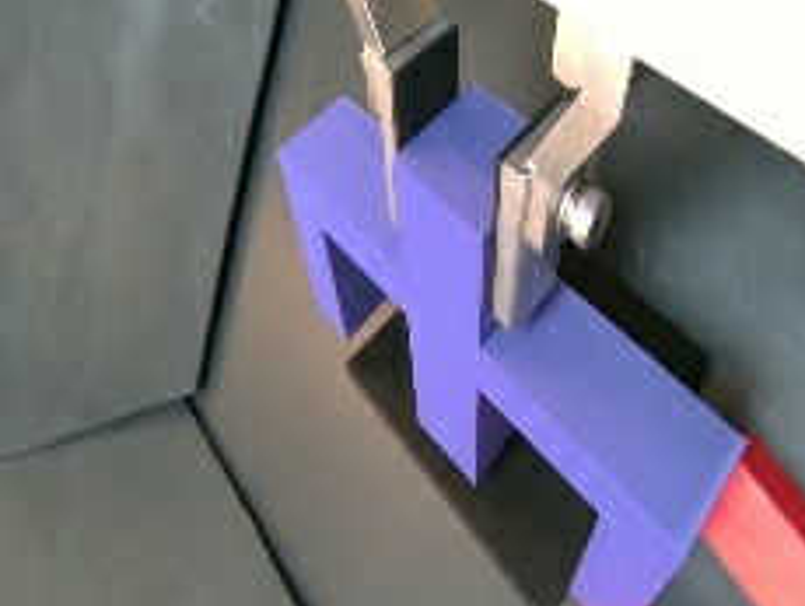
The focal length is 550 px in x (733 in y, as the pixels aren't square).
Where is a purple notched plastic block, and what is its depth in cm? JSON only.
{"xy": [645, 453], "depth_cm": 13.5}
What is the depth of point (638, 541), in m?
0.136
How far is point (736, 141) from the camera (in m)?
0.179
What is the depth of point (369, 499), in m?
0.302
